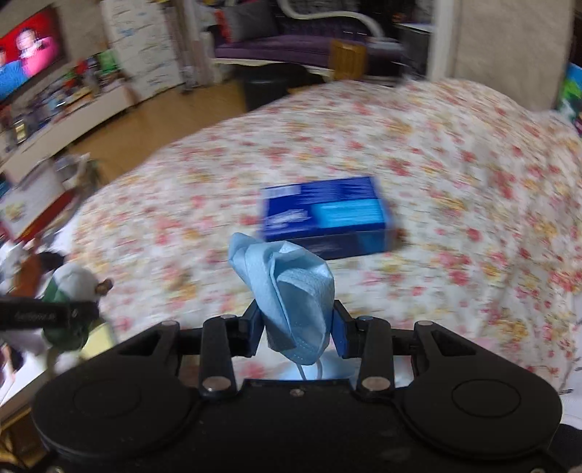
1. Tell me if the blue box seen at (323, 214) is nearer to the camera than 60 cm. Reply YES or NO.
YES
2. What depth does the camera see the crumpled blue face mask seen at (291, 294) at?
12 cm
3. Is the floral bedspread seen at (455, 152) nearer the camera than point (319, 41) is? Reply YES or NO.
YES
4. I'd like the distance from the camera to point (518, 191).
36 cm
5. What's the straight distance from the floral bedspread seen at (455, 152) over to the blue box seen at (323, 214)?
30 cm
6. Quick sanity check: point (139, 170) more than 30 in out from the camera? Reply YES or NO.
NO
